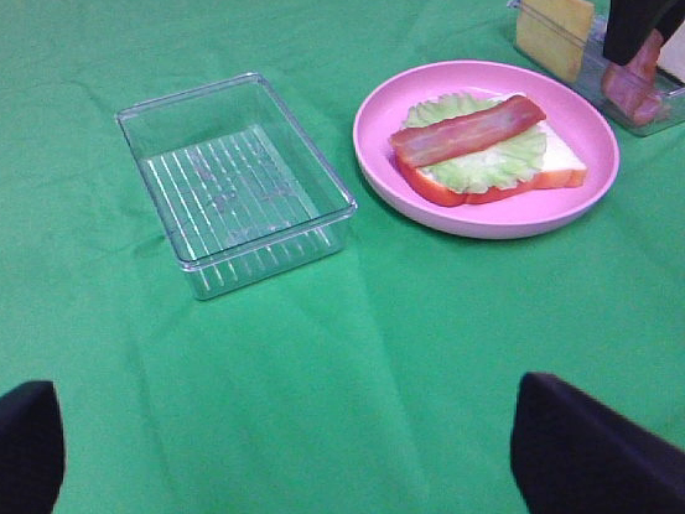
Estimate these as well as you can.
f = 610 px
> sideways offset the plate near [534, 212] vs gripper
right 19.8 cm
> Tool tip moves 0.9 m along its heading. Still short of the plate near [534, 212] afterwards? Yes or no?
no
